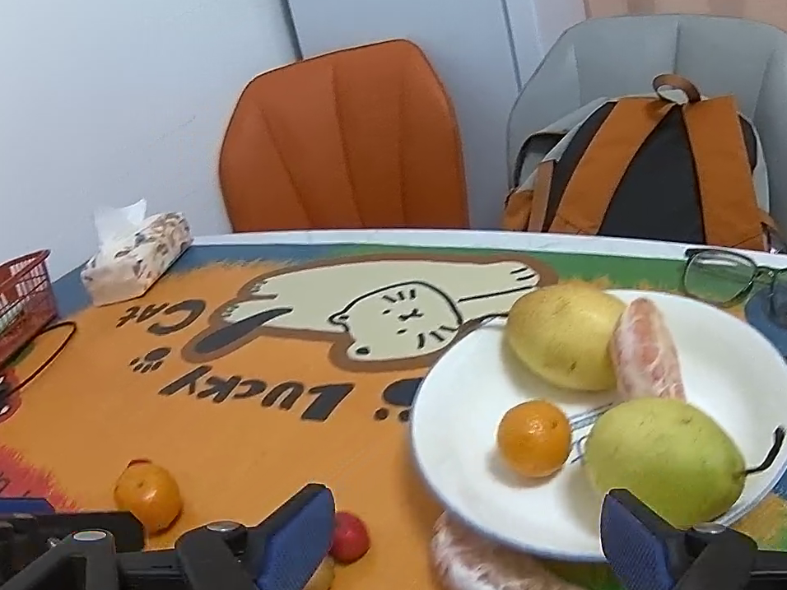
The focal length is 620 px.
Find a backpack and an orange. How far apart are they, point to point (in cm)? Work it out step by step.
Backpack: pixel (658, 169), depth ≈ 71.1 cm
Orange: pixel (535, 429), depth ≈ 30.4 cm
Gap across the image ≈ 33.3 cm
Depth gap = 71.1 - 30.4 = 40.7 cm
Total distance = sqrt(gap across the image^2 + depth gap^2) = sqrt(33.3^2 + 40.7^2) = 52.6 cm
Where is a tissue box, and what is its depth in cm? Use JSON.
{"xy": [128, 268], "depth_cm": 63.2}
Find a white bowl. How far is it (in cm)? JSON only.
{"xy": [736, 376], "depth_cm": 32.3}
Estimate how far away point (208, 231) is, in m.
1.11
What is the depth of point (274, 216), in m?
1.15
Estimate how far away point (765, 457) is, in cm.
25.9
